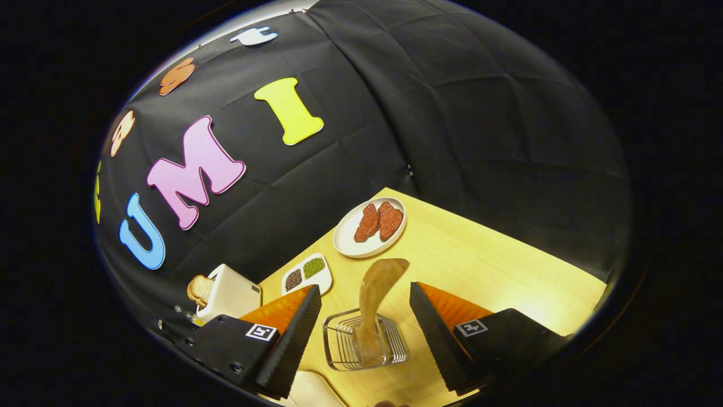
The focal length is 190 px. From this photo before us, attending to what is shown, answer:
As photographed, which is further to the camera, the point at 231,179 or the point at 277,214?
the point at 277,214

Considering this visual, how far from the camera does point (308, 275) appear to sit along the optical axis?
409 mm

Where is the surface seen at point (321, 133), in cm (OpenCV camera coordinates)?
(-15.2, -31.4, 60.3)

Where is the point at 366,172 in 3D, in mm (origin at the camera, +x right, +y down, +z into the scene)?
(18, -170, 742)

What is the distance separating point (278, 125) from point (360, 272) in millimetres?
580

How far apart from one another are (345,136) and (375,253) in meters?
0.525

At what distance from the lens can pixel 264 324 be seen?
70 millimetres

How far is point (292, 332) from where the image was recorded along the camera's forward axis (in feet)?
0.226

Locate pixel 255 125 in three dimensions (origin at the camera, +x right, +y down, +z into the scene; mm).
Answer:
(-365, -320, 468)

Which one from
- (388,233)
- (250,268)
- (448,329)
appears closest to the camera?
(448,329)

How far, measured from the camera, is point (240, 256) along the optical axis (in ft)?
1.730

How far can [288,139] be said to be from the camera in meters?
0.546

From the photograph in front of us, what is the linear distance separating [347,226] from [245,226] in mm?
362

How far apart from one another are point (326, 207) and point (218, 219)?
41.0 centimetres

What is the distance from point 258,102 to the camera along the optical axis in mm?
446

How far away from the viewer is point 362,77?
2.021 feet

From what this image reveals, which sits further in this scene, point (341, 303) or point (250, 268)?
point (250, 268)

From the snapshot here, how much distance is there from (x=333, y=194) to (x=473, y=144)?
0.585 meters

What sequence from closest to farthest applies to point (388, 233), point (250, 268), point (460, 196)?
point (388, 233)
point (250, 268)
point (460, 196)

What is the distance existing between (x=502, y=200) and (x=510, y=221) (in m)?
0.134

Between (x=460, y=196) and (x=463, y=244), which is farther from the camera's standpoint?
(x=460, y=196)

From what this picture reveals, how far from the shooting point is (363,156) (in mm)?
718

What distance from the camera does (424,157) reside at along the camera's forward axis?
0.748 metres
